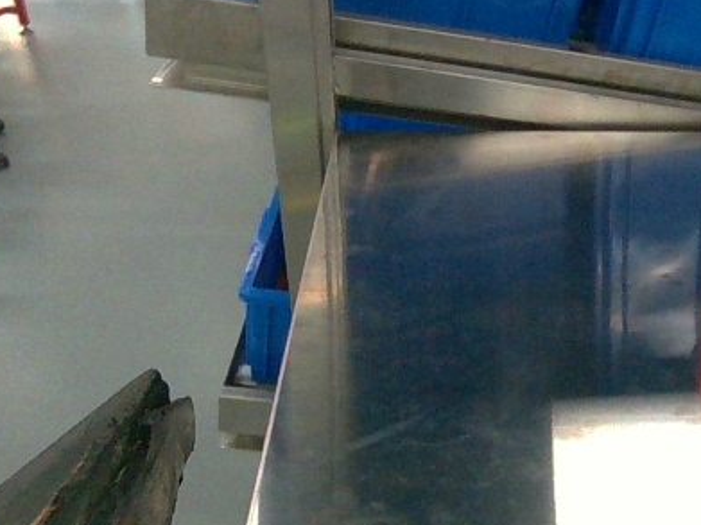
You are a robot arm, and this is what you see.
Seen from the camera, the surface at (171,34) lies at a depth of 74 cm.
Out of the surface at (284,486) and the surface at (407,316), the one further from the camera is the surface at (407,316).
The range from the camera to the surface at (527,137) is 70 cm.
